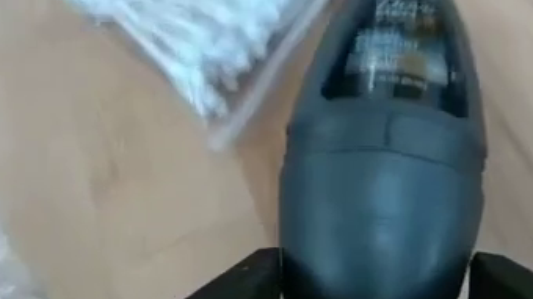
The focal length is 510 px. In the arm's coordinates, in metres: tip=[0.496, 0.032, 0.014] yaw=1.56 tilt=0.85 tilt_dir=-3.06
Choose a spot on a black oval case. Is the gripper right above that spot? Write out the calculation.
Black oval case: pixel (381, 163)
Going straight down, the gripper lands at: (375, 267)
Gap right in the picture ≈ 0.002 m
Gap up in the picture ≈ 0.014 m
Picture right, in the arm's axes = (cos(yaw), sin(yaw)) = (cos(1.56), sin(1.56)) = (0.011, 1.000)
Picture up, in the arm's axes = (-sin(yaw), cos(yaw)) = (-1.000, 0.011)
Move = gap right · picture right + gap up · picture up = 0.002 · (0.011, 1.000) + 0.014 · (-1.000, 0.011) = (-0.014, 0.002) m
Goal = tip + move = (0.496, 0.032) + (-0.014, 0.002) = (0.482, 0.034) m
Distance to move = √((-0.014)² + 0.002²) = 0.014 m
Lined up (within 0.02 m)? 0.014 < 0.02, so yes
